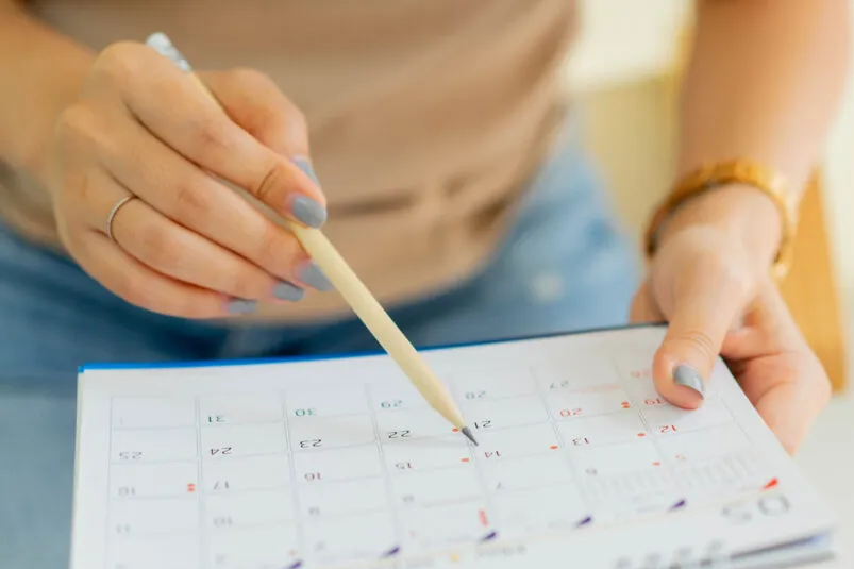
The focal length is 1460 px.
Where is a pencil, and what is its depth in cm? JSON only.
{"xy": [352, 287], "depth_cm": 49.8}
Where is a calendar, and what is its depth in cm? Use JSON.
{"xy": [413, 479], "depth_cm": 47.4}
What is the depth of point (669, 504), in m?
0.464
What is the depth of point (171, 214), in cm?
49.8
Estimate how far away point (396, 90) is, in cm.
64.2
